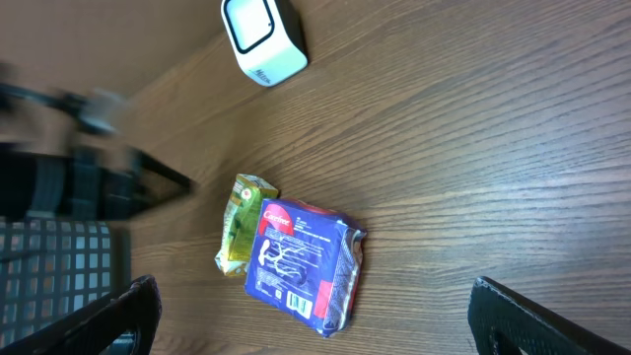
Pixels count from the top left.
claw tip to the green packet near <252, 188> distance (cm): 34.2
